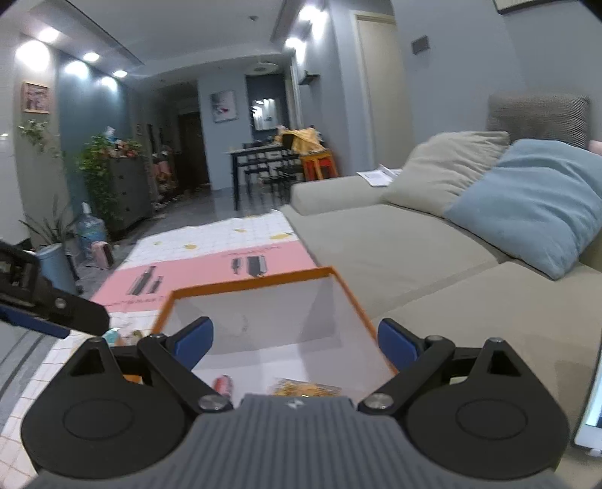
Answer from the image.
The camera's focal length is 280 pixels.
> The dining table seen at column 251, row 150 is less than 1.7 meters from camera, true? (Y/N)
N.
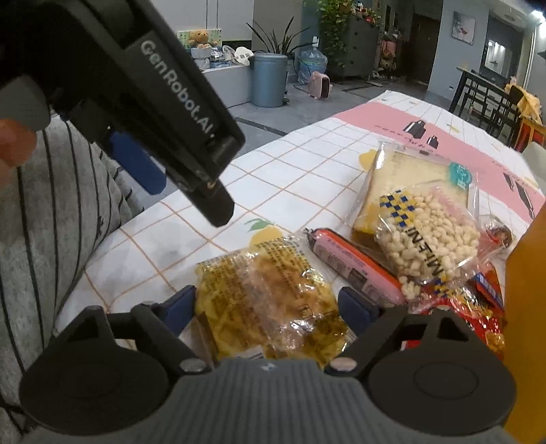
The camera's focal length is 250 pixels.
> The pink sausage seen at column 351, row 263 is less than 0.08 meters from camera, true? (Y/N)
N.
